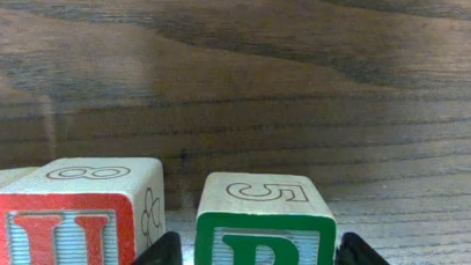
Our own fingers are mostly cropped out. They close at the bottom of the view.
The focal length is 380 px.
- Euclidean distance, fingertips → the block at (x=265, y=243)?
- 19mm.
